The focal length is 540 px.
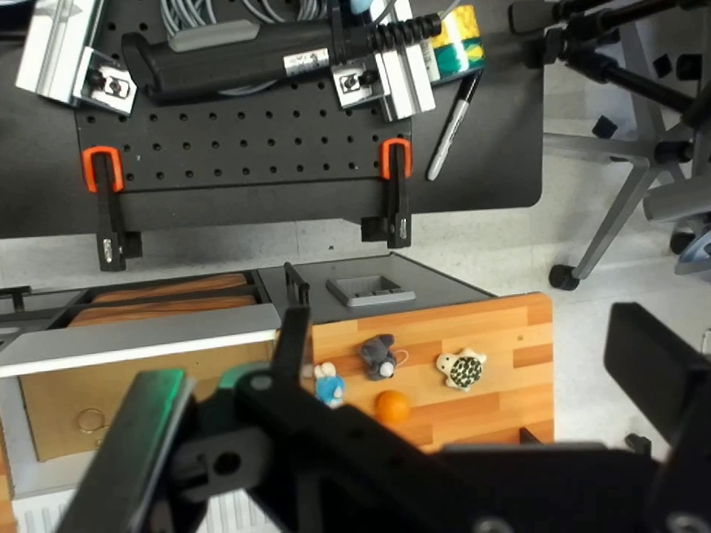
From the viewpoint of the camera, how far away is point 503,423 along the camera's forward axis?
0.79 m

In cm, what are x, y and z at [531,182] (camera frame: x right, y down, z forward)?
(21.6, -10.3, 66.1)

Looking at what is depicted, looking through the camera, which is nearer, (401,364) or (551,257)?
(401,364)

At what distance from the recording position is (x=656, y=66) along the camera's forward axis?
1.40 metres

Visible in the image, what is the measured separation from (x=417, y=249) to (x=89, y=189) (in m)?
0.99

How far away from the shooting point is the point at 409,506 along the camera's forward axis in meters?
0.07

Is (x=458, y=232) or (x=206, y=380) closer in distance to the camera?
(x=206, y=380)

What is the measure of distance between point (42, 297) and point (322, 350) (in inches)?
28.04

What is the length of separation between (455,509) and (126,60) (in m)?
0.51

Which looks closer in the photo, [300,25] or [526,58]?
[300,25]

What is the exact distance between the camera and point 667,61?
1388 millimetres

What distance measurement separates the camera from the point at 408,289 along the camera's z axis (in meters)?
0.91

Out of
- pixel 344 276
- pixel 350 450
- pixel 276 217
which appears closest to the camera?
pixel 350 450

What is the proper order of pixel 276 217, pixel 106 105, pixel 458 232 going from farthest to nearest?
pixel 458 232 → pixel 276 217 → pixel 106 105

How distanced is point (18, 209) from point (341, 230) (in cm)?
86.5

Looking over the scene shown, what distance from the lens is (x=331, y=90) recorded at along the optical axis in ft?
1.86

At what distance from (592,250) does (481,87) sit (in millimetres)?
981

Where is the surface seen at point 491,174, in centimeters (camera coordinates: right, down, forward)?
(16.3, -11.0, 64.6)

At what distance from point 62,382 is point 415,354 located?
18.39 inches

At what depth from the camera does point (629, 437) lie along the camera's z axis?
171.6 centimetres

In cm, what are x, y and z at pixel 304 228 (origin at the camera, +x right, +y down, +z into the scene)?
(-12.2, -9.3, 132.6)

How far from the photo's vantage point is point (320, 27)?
51.3 centimetres

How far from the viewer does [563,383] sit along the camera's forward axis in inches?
64.40
